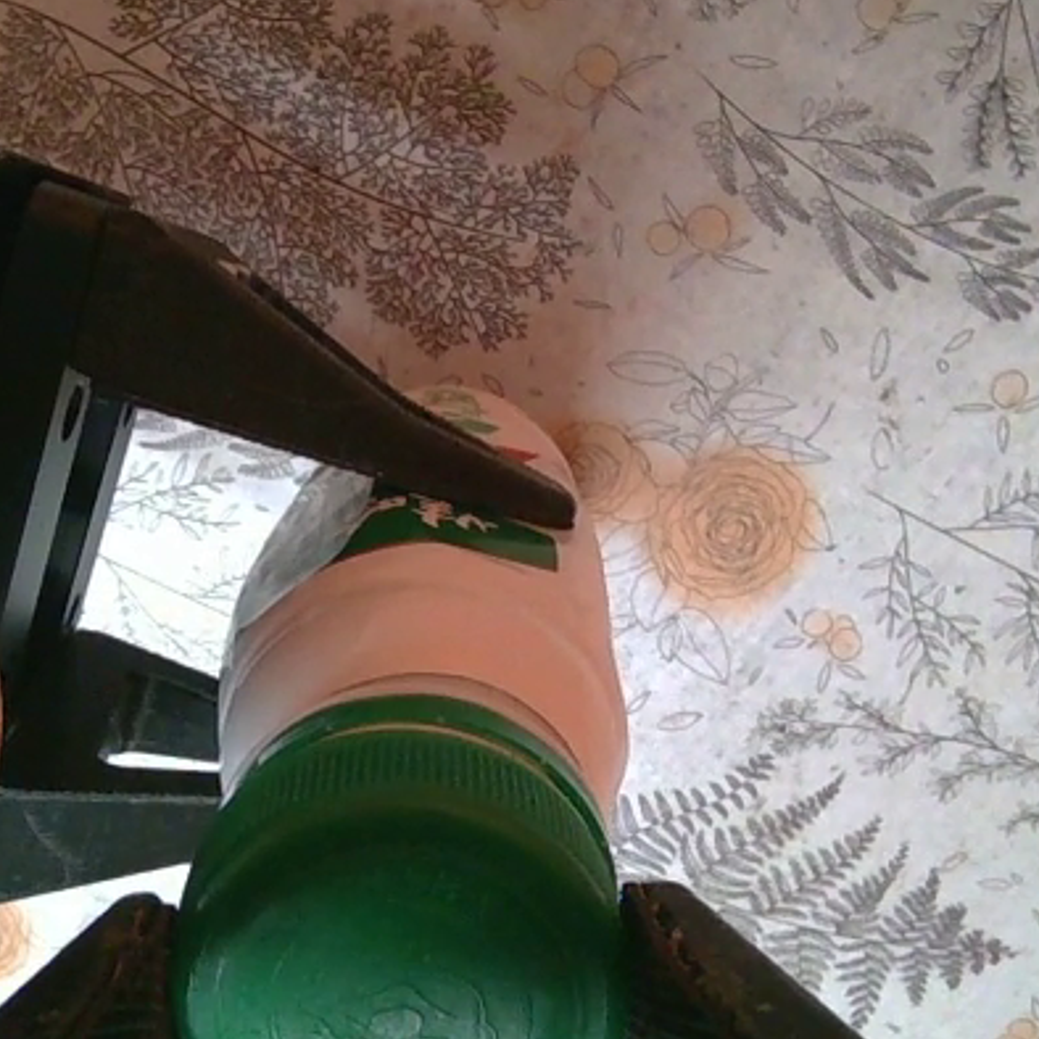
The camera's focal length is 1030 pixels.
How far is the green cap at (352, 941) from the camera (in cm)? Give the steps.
Real size ≈ 3.8 cm
Endpoints: (180, 941), (618, 941)
Apparent size = 618 − 180 = 438 px
Depth = focal length × real size / apparent size = 1030 × 3.8 / 438 = 8.9 cm
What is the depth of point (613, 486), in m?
0.276
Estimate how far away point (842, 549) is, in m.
0.277
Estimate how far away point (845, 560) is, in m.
0.277
